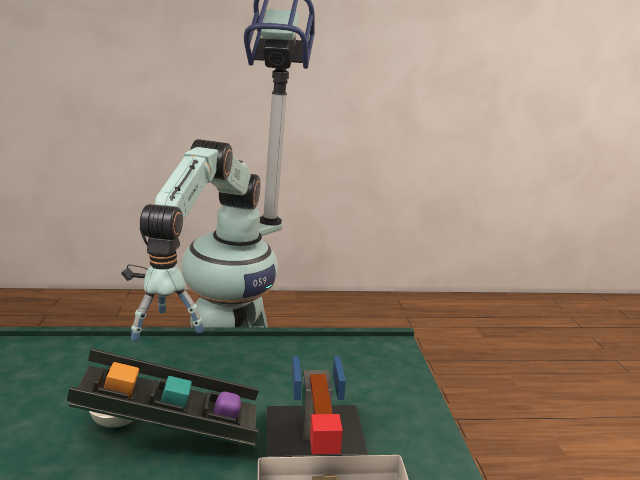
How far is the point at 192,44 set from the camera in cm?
342.0

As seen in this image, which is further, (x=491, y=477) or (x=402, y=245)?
(x=402, y=245)

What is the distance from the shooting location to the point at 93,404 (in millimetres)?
1142

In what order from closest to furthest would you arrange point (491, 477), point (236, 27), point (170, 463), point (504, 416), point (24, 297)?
point (170, 463)
point (491, 477)
point (504, 416)
point (236, 27)
point (24, 297)

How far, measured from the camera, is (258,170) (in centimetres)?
370.8

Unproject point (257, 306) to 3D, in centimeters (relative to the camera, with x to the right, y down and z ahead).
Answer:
(-22.8, 24.3, 213.6)

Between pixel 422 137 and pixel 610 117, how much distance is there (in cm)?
124.3

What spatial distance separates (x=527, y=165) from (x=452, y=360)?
4.778 feet

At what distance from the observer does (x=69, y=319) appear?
11.381ft

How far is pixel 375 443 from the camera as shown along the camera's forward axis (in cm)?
133.8

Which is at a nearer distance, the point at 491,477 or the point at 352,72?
the point at 491,477

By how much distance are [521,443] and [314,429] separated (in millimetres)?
1842

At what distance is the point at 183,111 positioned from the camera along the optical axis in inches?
139.52

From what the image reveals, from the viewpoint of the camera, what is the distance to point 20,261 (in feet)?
12.369

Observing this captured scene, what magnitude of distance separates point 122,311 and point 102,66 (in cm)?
146.7

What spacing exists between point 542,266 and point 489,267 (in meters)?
0.385

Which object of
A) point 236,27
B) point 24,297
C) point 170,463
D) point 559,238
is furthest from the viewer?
point 559,238

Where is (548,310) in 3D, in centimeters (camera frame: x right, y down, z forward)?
(153.3, 47.3, 392.0)

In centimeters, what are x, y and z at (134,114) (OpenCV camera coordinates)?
(-111.9, -75.7, 352.4)

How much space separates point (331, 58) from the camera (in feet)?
11.536

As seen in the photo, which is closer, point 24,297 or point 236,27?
point 236,27

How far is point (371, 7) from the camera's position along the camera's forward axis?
3439 mm

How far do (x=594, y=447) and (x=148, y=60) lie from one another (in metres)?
3.092
